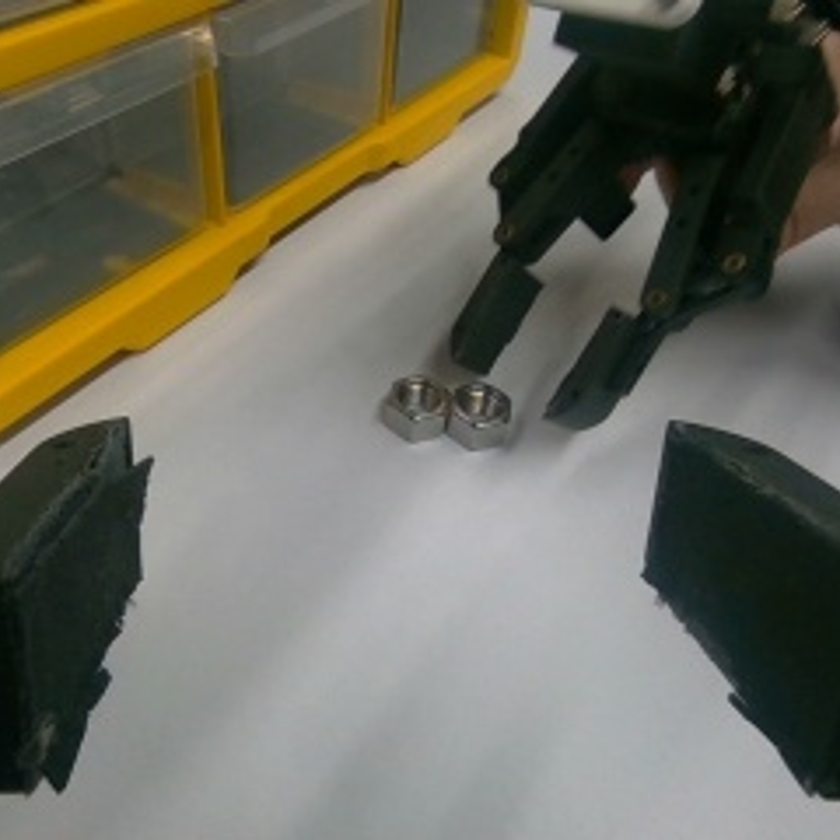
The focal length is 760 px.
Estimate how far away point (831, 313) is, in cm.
32.3
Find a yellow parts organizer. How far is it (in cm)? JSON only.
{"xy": [43, 162], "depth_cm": 23.5}
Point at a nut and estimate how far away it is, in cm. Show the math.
Pixel: (414, 411)
Endpoints: (390, 396), (447, 424)
Span in pixels = √((447 - 390)² + (424 - 396)²) = 64 px
Actual span ≈ 2.2 cm
Distance = focal length · actual span / span in pixels = 760 · 2.2 / 64 = 26.1 cm
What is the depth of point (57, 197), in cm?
24.6
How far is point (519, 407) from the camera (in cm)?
27.9
